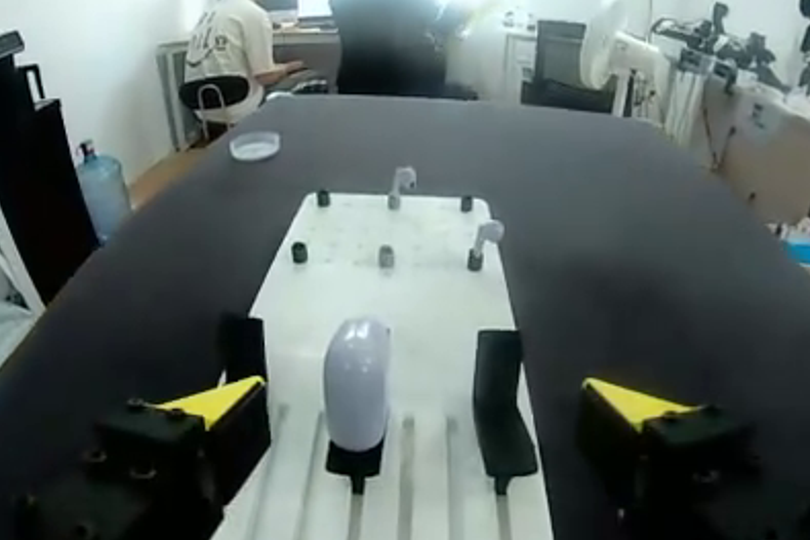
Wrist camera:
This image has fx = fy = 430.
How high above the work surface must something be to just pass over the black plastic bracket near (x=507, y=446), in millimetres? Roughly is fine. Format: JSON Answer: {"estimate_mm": 44}
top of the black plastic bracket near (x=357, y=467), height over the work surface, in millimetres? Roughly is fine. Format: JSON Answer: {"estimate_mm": 30}
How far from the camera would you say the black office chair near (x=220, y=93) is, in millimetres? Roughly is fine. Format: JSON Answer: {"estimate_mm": 1561}
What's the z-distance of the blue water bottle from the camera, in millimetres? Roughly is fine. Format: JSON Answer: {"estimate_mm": 1397}
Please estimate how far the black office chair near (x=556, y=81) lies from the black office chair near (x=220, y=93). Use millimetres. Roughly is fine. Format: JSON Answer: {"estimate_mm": 1377}
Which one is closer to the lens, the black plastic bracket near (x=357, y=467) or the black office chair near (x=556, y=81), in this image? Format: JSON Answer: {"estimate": "black plastic bracket"}
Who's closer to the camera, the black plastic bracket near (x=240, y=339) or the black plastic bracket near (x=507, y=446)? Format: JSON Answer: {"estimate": "black plastic bracket near (x=507, y=446)"}
